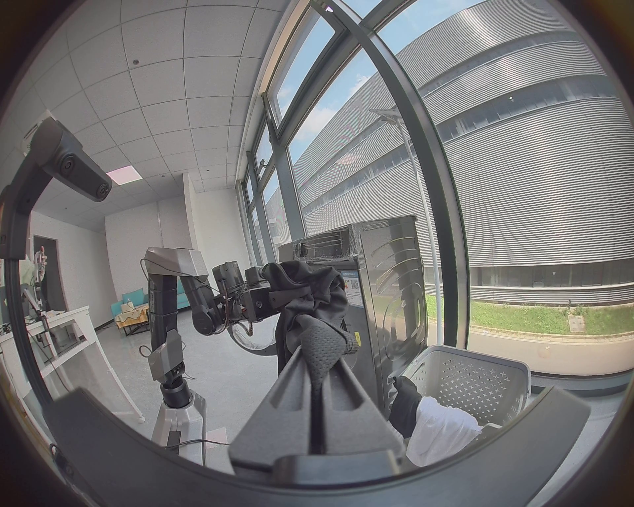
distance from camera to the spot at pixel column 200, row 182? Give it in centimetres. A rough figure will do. ~362 centimetres
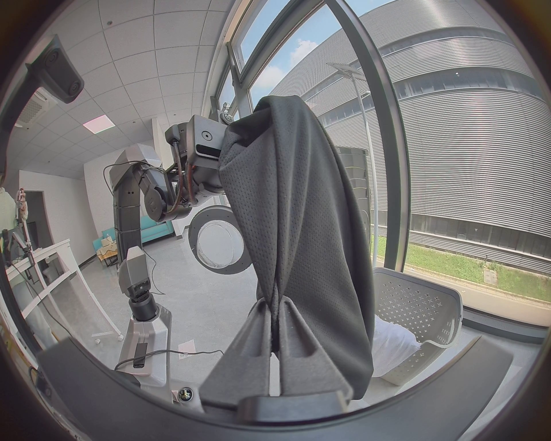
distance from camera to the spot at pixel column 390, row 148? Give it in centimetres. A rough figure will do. ~45 centimetres
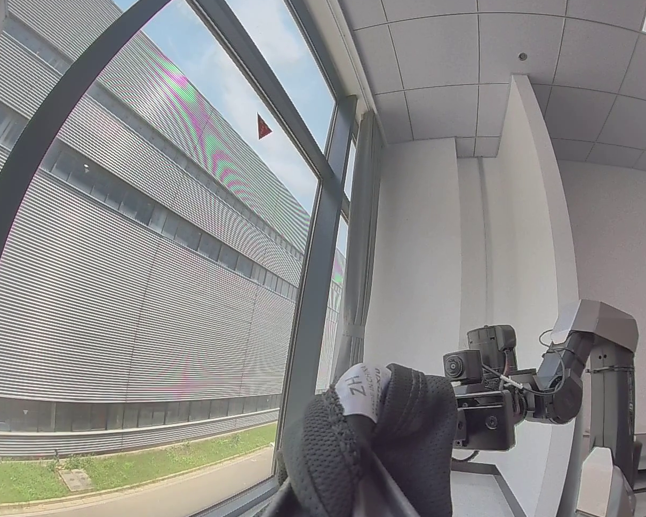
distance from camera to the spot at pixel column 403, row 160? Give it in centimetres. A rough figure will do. ~243 centimetres
